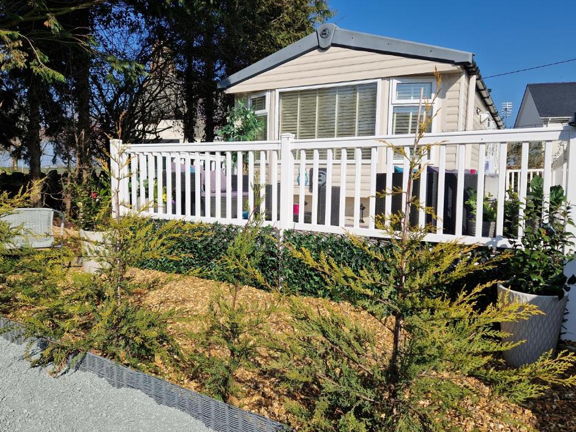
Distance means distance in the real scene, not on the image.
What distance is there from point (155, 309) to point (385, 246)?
2062mm

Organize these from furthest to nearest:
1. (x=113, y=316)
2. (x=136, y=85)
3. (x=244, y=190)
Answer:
(x=136, y=85), (x=244, y=190), (x=113, y=316)

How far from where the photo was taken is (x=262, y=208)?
3.97 m

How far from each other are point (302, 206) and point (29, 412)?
2.68 metres

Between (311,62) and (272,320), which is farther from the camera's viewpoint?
(311,62)

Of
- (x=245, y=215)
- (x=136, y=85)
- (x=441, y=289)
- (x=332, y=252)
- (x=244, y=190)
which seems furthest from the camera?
(x=136, y=85)

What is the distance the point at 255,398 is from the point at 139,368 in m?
0.77

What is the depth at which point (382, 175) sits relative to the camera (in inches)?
198

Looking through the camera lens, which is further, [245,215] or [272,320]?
[245,215]

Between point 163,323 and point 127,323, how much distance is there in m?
0.21

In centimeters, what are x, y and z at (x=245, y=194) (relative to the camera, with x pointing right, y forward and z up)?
(-53, 531, 27)

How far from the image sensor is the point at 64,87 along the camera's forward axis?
25.5 feet

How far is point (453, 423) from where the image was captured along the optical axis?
214 cm

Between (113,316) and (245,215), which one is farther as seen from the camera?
(245,215)

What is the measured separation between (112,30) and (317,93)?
4669mm

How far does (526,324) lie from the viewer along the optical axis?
2717 millimetres

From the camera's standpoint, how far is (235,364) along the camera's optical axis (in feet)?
7.41

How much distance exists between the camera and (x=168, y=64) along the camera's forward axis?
1096cm

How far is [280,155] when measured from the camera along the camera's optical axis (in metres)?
4.38

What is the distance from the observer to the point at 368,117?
7811 millimetres

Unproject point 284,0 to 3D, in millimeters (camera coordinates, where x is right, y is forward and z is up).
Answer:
(-94, 13457, 6940)

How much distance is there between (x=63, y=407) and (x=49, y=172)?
796 centimetres

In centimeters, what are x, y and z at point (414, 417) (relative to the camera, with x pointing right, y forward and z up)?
(55, 180, -87)
